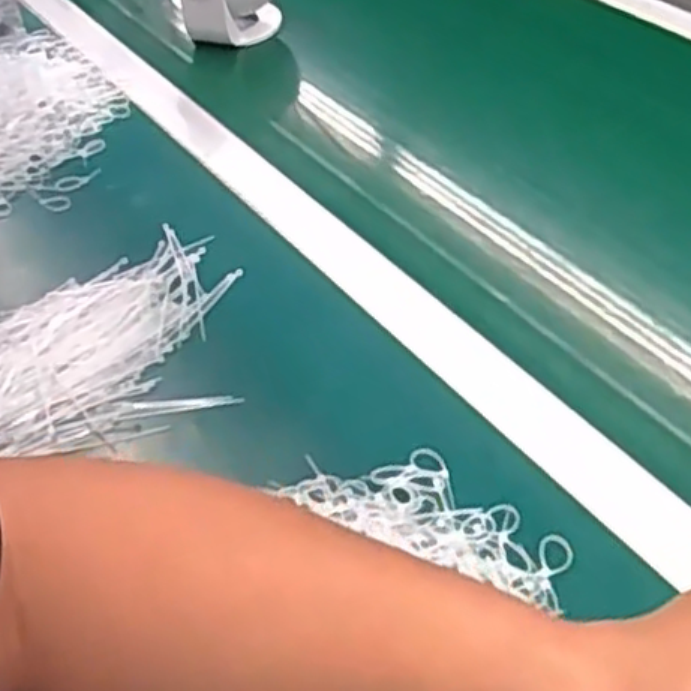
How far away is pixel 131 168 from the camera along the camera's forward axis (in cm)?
75.2

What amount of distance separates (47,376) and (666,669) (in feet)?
1.348

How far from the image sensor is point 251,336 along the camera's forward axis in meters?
0.622

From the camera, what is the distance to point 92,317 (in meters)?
0.630

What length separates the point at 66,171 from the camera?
0.750 metres

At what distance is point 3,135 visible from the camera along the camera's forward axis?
77.1cm

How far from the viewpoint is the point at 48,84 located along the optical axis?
2.658ft

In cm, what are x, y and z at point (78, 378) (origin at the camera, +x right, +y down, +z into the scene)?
(-16.4, 1.7, 59.3)

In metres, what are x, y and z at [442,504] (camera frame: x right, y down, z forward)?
(0.050, 0.079, 0.526)

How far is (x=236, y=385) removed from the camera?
594 millimetres

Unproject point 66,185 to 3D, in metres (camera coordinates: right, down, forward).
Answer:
(-0.222, -0.129, 0.741)

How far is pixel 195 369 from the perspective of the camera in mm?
604

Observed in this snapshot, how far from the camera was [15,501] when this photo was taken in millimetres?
361

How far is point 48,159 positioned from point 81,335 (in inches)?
8.35

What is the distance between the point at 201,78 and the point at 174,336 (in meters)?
0.407

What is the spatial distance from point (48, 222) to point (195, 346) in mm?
189
